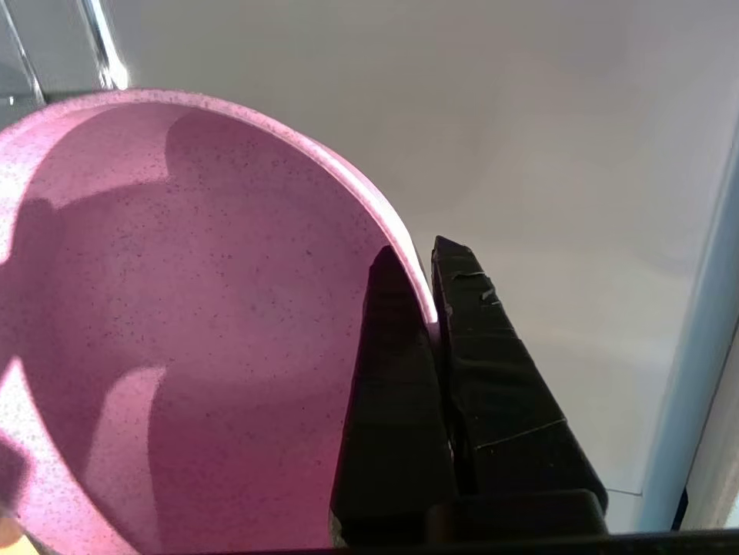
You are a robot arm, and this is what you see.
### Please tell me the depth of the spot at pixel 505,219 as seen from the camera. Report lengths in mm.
249 millimetres

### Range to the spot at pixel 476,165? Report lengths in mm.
239 millimetres

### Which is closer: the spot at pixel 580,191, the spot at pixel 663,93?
the spot at pixel 663,93

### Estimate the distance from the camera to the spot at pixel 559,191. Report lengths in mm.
233 millimetres

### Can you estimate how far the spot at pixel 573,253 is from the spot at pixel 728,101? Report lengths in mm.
89 millimetres

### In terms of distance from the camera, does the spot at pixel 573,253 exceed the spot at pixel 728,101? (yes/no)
yes

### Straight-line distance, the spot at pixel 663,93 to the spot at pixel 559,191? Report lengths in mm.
57 millimetres

